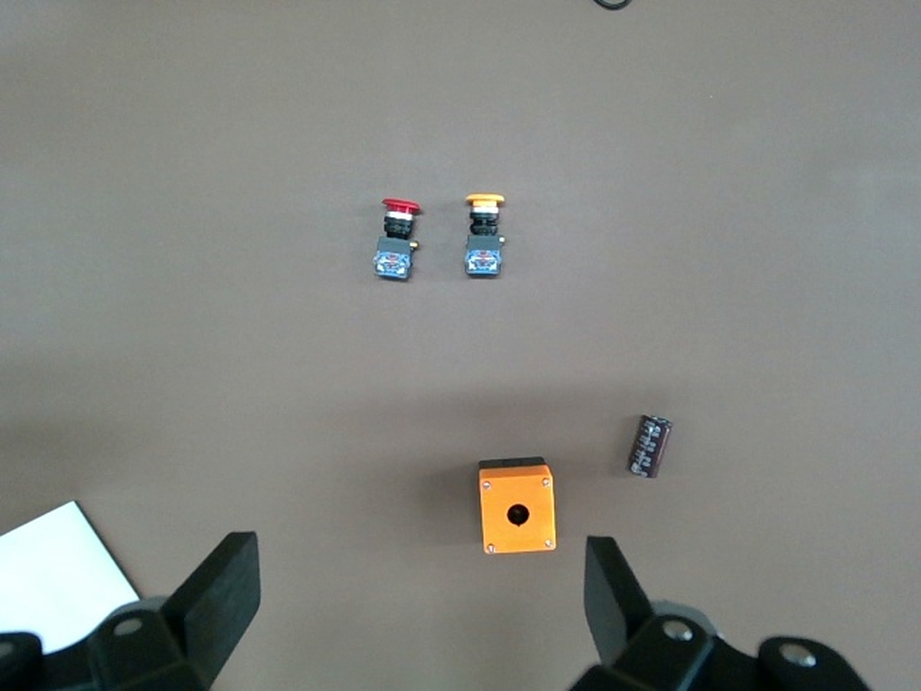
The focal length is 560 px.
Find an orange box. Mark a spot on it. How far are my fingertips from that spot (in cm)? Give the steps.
Where the fingertips would meet: at (427, 550), depth: about 16.4 cm
Orange box: at (515, 485), depth: about 55.0 cm
Ahead = object depth - fingertip depth = 55.0 - 16.4 = 38.6 cm
Right of the fingertips: about 6.2 cm
Down from the fingertips: about 7.7 cm
Straight-line distance = sqrt(ahead^2 + right^2 + down^2) = sqrt(38.6^2 + 6.2^2 + 7.7^2) = 39.8 cm
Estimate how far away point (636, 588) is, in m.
0.12
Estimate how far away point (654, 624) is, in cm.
10.6
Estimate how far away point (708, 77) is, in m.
0.57
